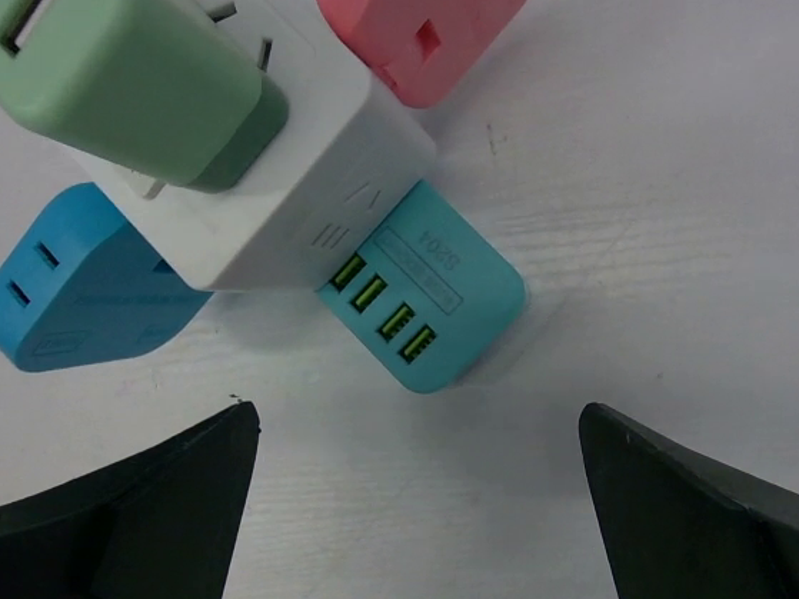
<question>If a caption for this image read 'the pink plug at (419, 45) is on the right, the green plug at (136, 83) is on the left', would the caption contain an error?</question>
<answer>no</answer>
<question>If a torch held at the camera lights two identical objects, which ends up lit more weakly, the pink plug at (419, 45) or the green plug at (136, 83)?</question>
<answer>the pink plug</answer>
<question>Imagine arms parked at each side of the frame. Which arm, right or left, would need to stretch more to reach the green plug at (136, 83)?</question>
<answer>right</answer>
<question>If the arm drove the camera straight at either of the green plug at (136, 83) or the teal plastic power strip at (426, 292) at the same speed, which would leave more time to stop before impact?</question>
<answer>the teal plastic power strip</answer>
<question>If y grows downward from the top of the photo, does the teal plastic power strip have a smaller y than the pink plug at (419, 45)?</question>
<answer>no</answer>
